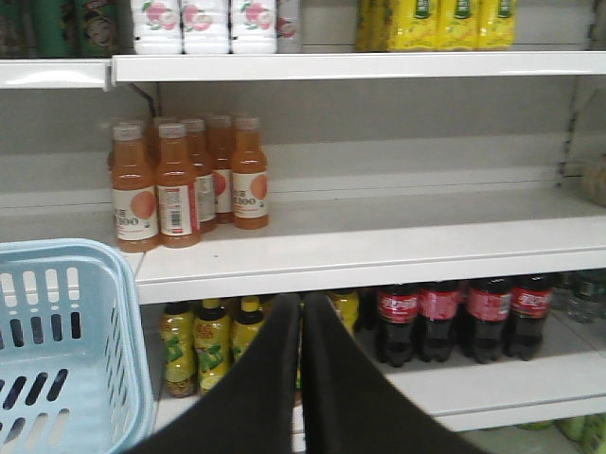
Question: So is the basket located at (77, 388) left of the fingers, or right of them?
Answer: left

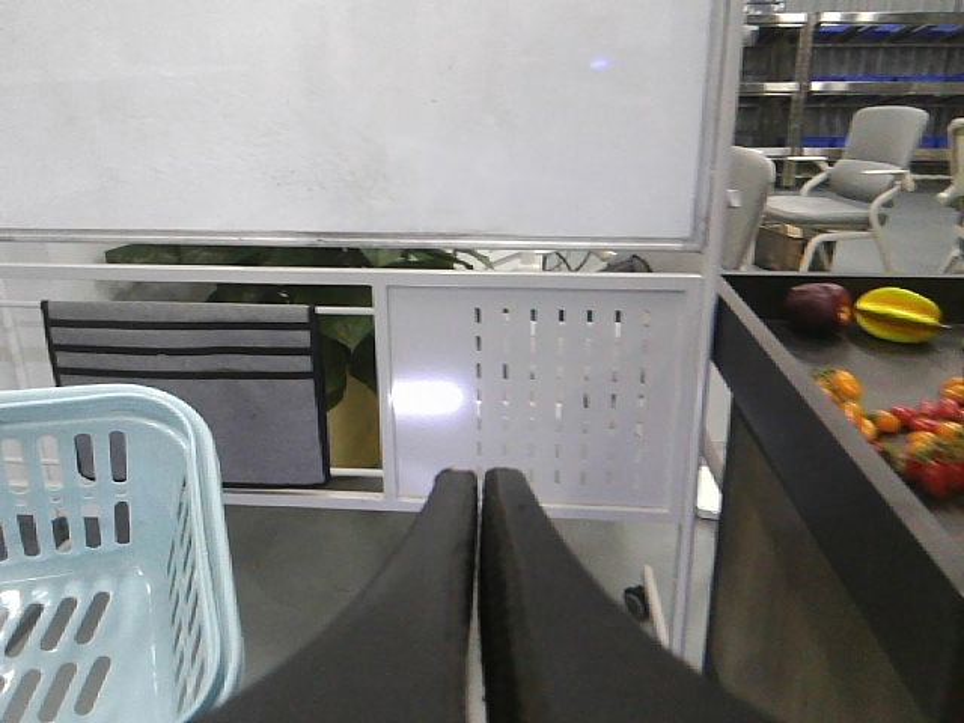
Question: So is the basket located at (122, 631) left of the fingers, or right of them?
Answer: left

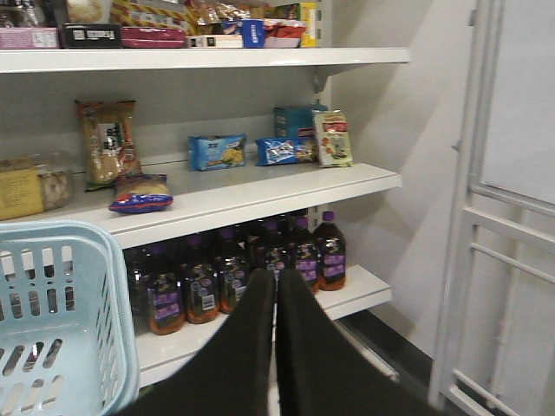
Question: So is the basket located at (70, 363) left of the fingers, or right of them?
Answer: left

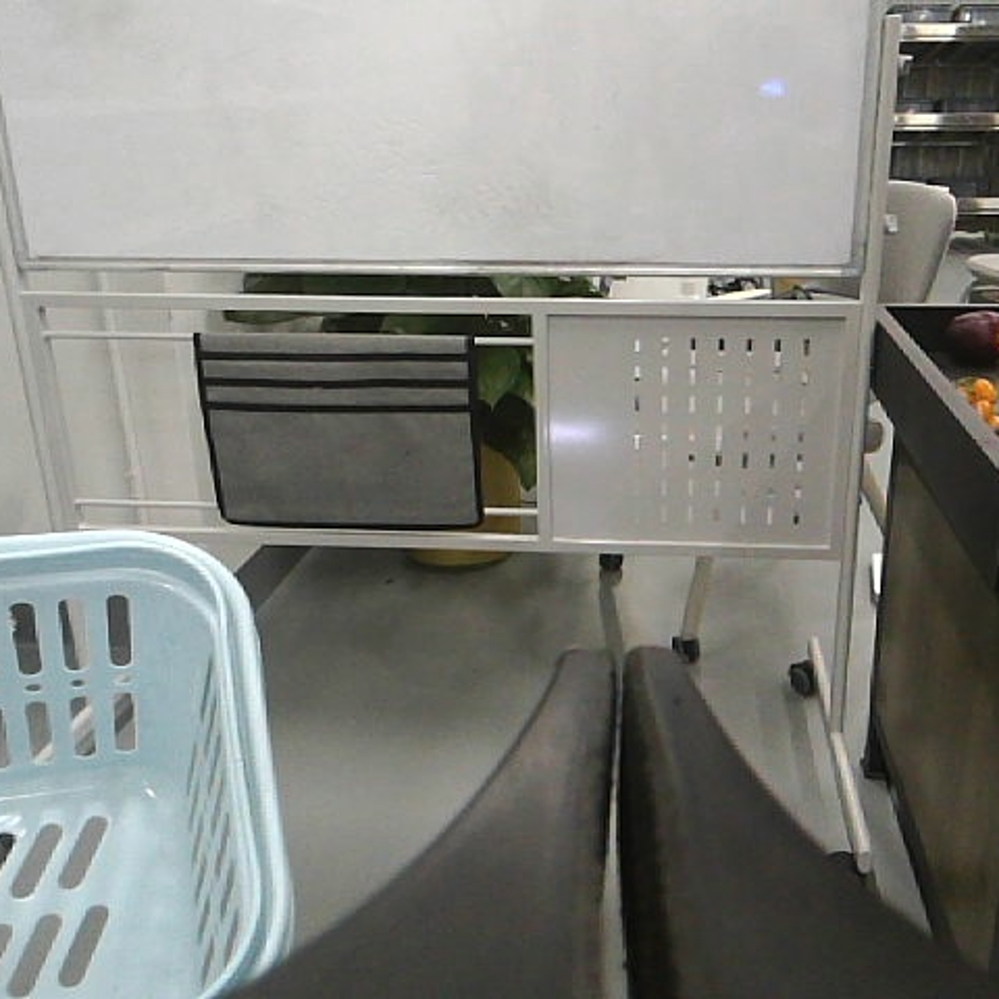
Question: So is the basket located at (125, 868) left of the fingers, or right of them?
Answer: left

